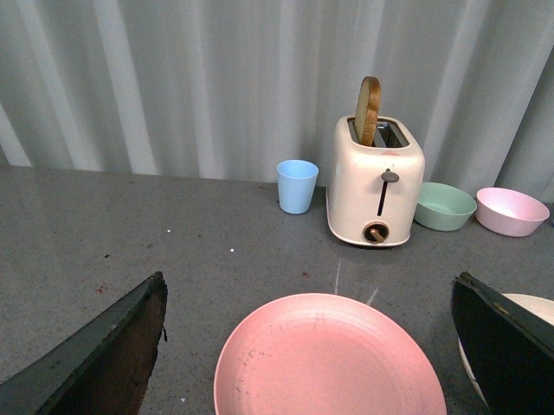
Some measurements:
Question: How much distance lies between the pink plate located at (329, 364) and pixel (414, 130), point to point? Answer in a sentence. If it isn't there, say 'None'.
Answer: The Euclidean distance from the pink plate located at (329, 364) to pixel (414, 130) measures 50.6 centimeters.

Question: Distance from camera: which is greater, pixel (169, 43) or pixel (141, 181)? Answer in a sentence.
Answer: Between pixel (169, 43) and pixel (141, 181), the one lying at greater depth is pixel (141, 181).

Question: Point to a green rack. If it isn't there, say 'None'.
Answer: None

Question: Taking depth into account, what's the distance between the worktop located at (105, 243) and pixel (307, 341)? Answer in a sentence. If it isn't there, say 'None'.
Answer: The distance from the worktop located at (105, 243) to pixel (307, 341) is 36.9 centimeters.

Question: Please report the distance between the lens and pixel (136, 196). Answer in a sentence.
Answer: Along the camera's viewing axis, pixel (136, 196) is 70.7 centimeters out.

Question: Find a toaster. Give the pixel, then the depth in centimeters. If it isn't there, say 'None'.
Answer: (376, 181), 49.8 centimeters

